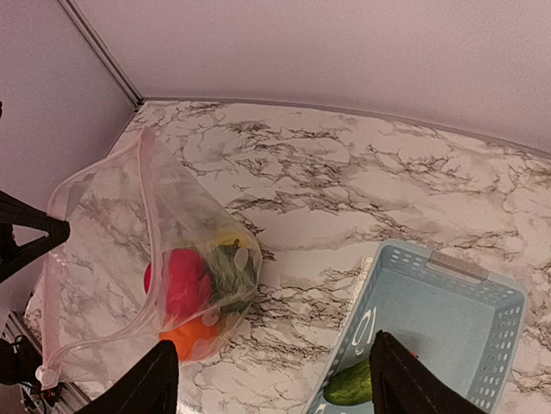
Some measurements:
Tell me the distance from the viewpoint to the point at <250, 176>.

54.6 cm

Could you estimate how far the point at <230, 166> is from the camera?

57.1 cm

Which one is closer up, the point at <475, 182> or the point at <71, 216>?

the point at <71, 216>

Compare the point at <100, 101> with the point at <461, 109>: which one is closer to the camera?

the point at <461, 109>

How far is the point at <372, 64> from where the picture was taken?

46.6 cm

